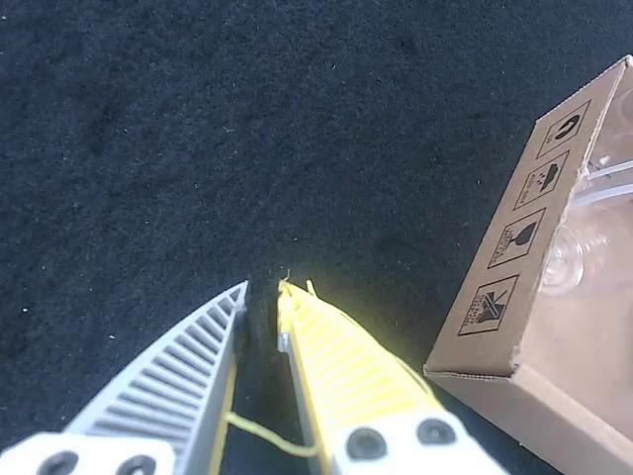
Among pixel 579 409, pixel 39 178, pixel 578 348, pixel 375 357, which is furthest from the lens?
pixel 578 348

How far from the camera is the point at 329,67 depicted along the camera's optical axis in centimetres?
21.2

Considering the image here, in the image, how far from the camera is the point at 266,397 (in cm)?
15.7

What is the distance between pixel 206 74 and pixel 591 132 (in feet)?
0.512

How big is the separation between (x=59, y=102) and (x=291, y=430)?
0.149 meters

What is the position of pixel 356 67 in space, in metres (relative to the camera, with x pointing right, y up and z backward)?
(0.025, 0.079, -0.217)

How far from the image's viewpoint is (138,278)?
0.159 meters

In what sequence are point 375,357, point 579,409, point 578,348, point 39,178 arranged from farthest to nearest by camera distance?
point 578,348, point 39,178, point 579,409, point 375,357

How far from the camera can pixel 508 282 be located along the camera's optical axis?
0.532 ft

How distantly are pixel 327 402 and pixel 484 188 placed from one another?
15.6cm

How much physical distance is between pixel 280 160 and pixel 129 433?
0.420ft

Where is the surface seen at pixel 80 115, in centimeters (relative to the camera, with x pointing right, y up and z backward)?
(-8.6, 4.5, -17.2)

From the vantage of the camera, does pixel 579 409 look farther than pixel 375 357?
Yes

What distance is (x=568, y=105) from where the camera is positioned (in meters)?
0.211

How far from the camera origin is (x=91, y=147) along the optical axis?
16.9cm

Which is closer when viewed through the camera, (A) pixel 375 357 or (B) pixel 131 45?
(A) pixel 375 357

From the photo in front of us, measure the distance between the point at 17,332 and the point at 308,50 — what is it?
0.541ft

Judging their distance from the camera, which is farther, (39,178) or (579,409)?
(39,178)

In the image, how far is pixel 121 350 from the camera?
0.495 ft

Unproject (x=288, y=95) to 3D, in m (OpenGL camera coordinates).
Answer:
(-0.008, 0.061, -0.201)

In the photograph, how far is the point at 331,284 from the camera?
0.178 meters

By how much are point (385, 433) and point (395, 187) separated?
138mm

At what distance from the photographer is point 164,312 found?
0.520 feet
